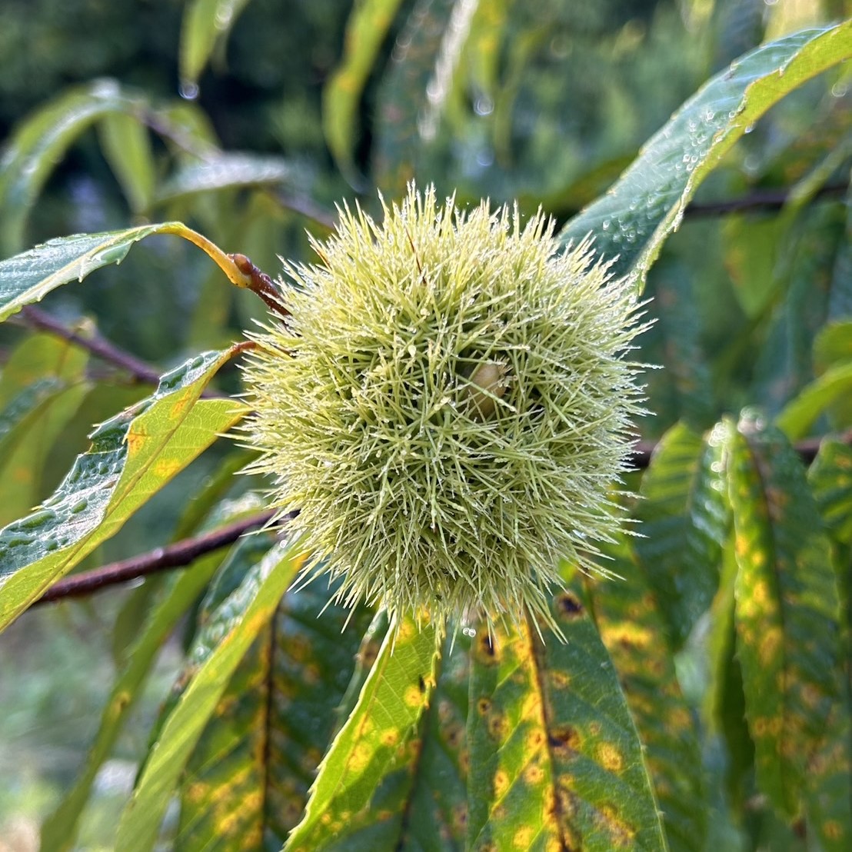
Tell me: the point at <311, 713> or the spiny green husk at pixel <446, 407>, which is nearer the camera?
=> The spiny green husk at pixel <446, 407>.
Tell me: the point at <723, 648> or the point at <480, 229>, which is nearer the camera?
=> The point at <480, 229>.
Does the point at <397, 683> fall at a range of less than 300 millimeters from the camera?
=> Yep.
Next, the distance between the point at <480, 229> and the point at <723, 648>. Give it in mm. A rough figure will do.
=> 134 millimeters.
